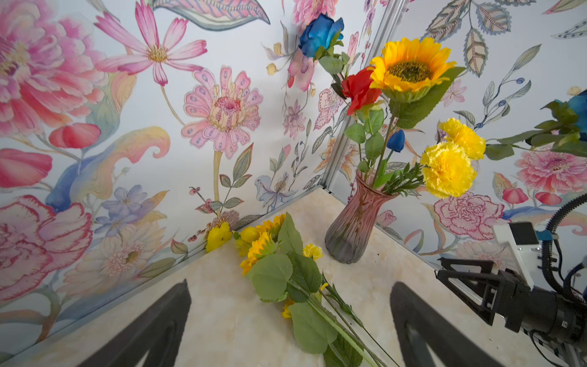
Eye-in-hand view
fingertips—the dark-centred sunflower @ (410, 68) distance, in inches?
10.7 inches
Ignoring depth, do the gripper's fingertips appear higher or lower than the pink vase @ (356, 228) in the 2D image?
Lower
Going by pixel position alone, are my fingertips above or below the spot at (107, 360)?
Above
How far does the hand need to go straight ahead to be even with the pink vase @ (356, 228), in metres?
0.319 metres
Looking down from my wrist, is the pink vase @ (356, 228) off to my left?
No
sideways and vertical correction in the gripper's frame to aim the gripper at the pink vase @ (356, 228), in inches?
6.1 inches right; 9.0 inches down
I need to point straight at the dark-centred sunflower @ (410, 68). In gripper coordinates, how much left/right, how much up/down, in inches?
5.6 inches right; 3.4 inches up
